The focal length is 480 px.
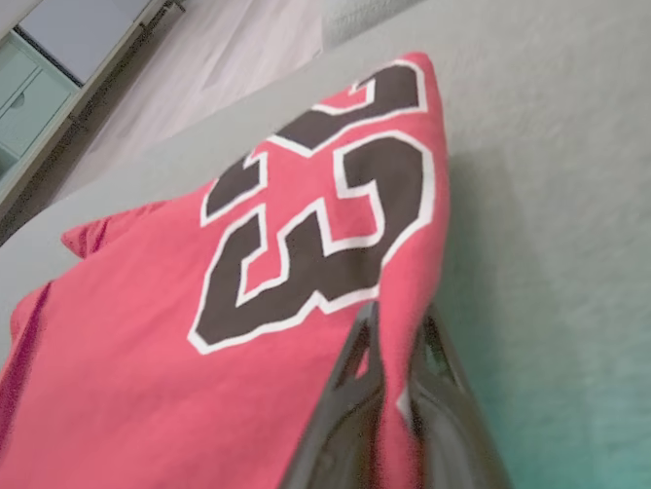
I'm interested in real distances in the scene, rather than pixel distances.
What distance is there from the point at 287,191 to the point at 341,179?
1.9 cm

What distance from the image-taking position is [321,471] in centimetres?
6.3

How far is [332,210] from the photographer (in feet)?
0.386

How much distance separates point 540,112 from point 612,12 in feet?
0.169

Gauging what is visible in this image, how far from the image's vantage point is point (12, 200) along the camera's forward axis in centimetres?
202.0

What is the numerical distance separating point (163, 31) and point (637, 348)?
321.7 cm

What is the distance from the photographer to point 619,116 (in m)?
0.133

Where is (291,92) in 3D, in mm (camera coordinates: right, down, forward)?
(-20, -91, 300)

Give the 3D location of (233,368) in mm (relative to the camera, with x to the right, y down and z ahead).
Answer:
(-22, 30, 119)

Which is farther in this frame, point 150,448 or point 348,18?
point 348,18

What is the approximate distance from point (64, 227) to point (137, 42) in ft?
9.795

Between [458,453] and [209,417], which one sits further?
[209,417]

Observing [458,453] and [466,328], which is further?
[466,328]

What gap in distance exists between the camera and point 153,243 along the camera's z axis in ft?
0.587

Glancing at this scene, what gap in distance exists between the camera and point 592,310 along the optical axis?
0.105 metres

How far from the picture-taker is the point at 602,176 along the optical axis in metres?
0.124

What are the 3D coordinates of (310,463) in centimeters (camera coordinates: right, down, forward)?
(-0.2, 3.0, 6.4)

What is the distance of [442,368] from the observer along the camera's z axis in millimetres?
80

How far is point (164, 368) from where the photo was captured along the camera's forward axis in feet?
0.453

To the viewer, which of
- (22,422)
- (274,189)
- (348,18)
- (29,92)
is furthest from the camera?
(29,92)

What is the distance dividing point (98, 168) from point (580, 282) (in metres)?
2.136

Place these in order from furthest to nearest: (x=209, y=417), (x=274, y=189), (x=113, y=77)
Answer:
(x=113, y=77), (x=274, y=189), (x=209, y=417)

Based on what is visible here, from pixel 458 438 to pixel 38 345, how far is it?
0.645ft
